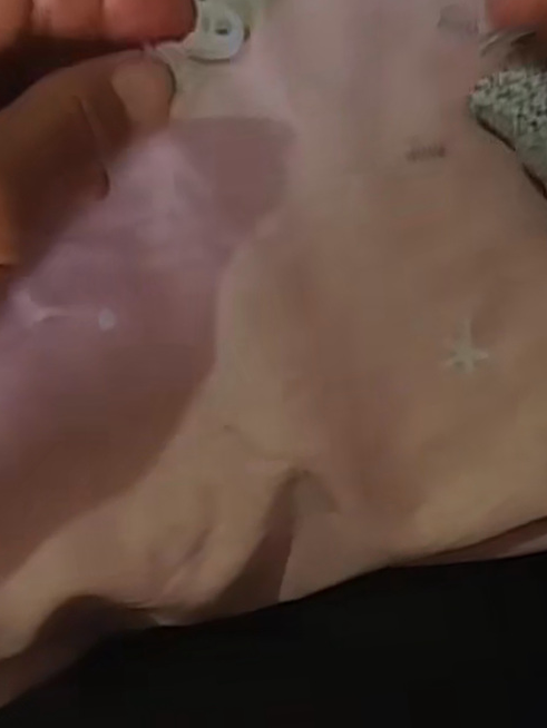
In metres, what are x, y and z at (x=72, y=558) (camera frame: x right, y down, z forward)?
(-0.056, 0.054, 0.235)

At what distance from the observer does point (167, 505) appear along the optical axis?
0.241 m

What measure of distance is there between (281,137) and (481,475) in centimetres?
11.4

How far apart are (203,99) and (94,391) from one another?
9.1 centimetres

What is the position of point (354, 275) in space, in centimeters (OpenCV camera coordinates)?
(2.3, -2.5, 25.9)

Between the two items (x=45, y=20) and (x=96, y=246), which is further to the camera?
(x=96, y=246)

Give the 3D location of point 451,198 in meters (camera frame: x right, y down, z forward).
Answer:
(0.052, -0.048, 0.267)

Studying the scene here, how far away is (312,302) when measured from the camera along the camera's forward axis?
0.833 ft

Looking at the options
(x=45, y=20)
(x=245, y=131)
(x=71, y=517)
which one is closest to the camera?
(x=45, y=20)

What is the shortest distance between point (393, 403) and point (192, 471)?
6.1 cm

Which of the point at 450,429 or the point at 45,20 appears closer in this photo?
the point at 45,20

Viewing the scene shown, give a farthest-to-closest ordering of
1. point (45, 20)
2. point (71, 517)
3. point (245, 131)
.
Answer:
point (245, 131) > point (71, 517) > point (45, 20)

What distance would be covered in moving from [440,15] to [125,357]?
0.140 metres

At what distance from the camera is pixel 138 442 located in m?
0.242

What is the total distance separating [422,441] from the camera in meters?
0.250

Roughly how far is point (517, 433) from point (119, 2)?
0.497ft

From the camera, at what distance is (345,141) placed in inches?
10.51

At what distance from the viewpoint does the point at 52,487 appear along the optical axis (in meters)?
0.237

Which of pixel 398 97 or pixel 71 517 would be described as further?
pixel 398 97

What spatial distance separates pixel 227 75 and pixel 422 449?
0.404 feet

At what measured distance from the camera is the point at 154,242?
10.01 inches

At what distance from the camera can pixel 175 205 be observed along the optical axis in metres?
0.257

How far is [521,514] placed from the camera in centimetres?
24.8
